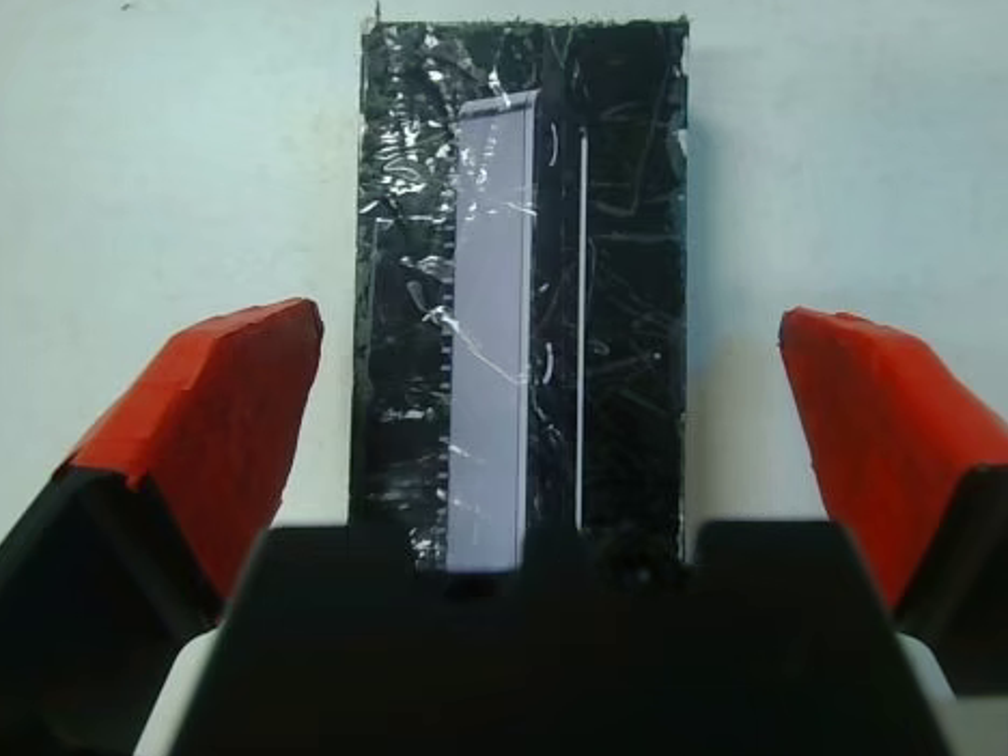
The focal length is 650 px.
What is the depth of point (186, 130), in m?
0.125
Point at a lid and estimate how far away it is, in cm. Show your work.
Location: (526, 268)
Endpoints: (444, 329), (528, 331)
Span in the image = sqrt((528 - 444)^2 + (331 - 329)^2) = 84 px
True span ≈ 1.3 cm
Depth = focal length * true span / span in the image = 650 * 1.3 / 84 = 10.1 cm
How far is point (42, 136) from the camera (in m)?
0.124
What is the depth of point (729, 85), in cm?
13.1
